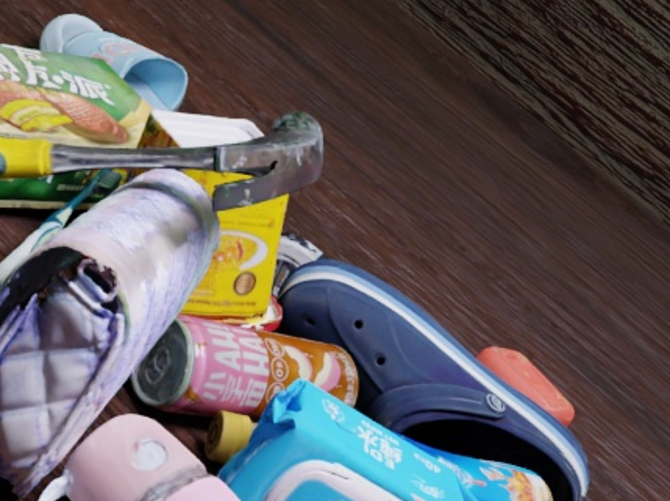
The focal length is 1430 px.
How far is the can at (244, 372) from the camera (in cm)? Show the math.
Opposite edges: (136, 368), (358, 389)
True span ≈ 13.7 cm
Apparent span = √((358 - 136)² + (389 - 368)²) = 223 px
Distance from the camera = focal length · true span / apparent span = 1430 · 13.7 / 223 = 87.9 cm
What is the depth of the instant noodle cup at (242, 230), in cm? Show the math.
Opposite edges: (200, 114), (250, 322)
True span ≈ 13.6 cm
Apparent span = √((250 - 200)² + (322 - 114)²) = 214 px
Distance from the camera = focal length · true span / apparent span = 1430 · 13.6 / 214 = 90.9 cm
